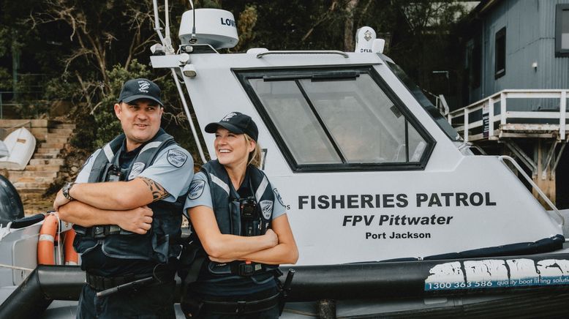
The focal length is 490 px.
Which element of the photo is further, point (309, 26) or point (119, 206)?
point (309, 26)

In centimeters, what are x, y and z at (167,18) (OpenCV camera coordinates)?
(-72, -86, 303)

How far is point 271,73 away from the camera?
308cm

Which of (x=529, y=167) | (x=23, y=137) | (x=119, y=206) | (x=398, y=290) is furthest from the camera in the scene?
(x=23, y=137)

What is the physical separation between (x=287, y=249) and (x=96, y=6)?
49.2ft

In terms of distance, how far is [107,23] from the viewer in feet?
51.4

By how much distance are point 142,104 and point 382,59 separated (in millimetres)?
1577

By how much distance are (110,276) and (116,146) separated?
60 cm

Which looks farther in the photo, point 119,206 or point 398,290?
point 398,290

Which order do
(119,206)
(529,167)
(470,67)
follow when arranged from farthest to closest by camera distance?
(470,67) → (529,167) → (119,206)

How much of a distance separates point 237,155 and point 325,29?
13.7m

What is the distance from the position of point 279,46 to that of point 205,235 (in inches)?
559

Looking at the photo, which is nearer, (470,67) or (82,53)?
(82,53)

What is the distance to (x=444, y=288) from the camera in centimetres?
280

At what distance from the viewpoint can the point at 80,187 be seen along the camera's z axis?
2078mm

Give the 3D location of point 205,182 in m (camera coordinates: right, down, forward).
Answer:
(-0.34, 0.10, 2.12)

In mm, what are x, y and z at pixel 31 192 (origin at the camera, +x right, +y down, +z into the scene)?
(-6782, 873, 13250)

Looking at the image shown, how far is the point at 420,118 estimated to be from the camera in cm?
303

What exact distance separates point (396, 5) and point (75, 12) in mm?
9758

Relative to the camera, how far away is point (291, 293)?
2.75 meters

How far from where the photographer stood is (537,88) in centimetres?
1382

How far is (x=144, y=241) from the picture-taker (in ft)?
6.79

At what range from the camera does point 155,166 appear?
6.89ft
